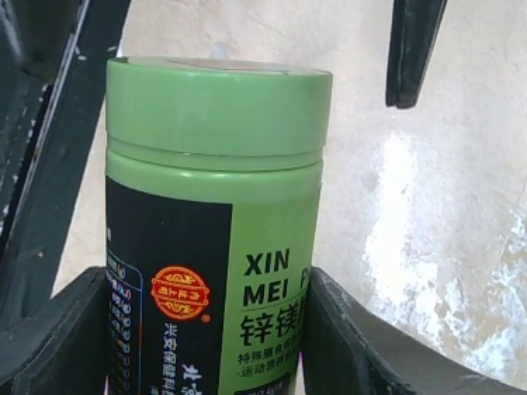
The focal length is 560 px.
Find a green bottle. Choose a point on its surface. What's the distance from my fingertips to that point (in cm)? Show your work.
Where the fingertips would meet: at (206, 280), depth ≈ 14.9 cm
Green bottle: at (215, 141), depth ≈ 10.3 cm
Forward = object depth − fingertip depth = 10.3 − 14.9 = -4.6 cm
Right of the fingertips ≈ 0.2 cm
Down from the fingertips ≈ -3.1 cm
Distance = √(forward² + right² + down²) = √((-4.6)² + 0.2² + (-3.1)²) = 5.6 cm
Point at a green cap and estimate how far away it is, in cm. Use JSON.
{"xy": [183, 106], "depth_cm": 10.2}
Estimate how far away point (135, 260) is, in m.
0.116
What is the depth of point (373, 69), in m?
0.343
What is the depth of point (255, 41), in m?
0.362
